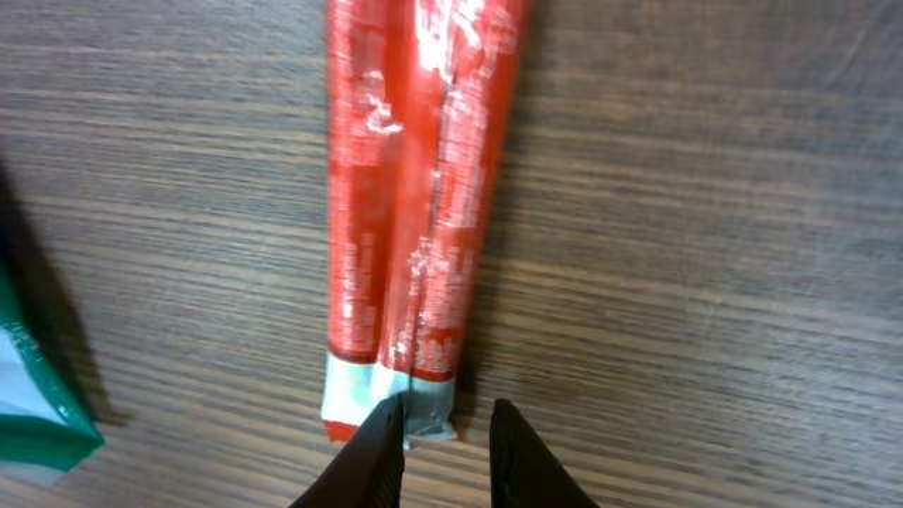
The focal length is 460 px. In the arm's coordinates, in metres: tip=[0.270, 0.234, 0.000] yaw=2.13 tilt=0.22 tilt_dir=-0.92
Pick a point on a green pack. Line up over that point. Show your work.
Green pack: pixel (48, 432)
Where the gripper would land: (449, 409)
Gap right in the picture ≈ -0.132 m
Gap up in the picture ≈ -0.043 m
Picture right, in the arm's axes = (cos(yaw), sin(yaw)) = (cos(2.13), sin(2.13)) = (-0.531, 0.848)
Picture up, in the arm's axes = (-sin(yaw), cos(yaw)) = (-0.848, -0.531)
Move = gap right * picture right + gap up * picture up = -0.132 * (-0.531, 0.848) + (-0.043) * (-0.848, -0.531) = (0.107, -0.089) m
New position = tip + move = (0.270, 0.234) + (0.107, -0.089) = (0.377, 0.145) m
Length of the move = sqrt(0.107^2 + (-0.089)^2) = 0.139 m
Lined up before moving (within 0.02 m)? 0.139 >= 0.02, so no
